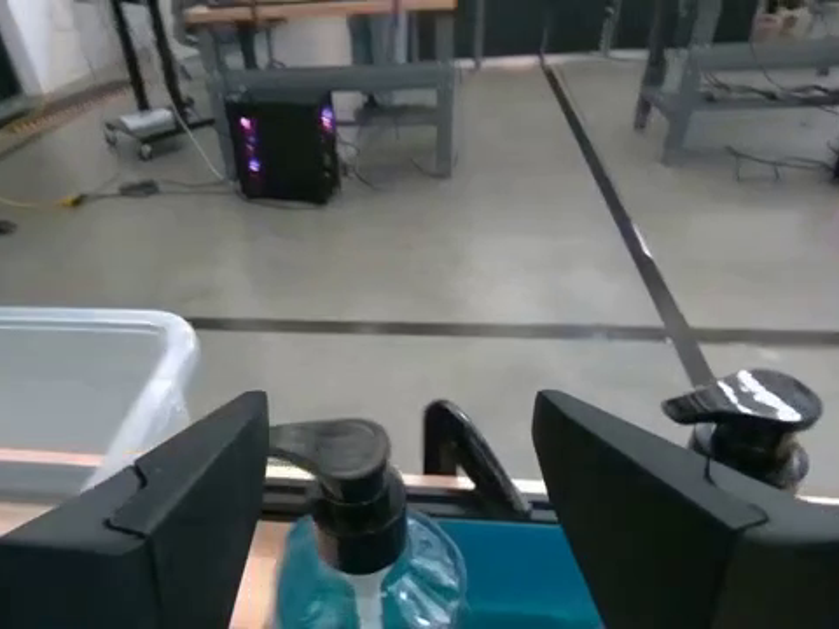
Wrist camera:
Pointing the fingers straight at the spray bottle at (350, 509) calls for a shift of 0 inches left and 2 inches down.
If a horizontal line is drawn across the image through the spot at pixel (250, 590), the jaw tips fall above it.
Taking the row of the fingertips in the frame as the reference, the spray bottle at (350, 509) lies below it.
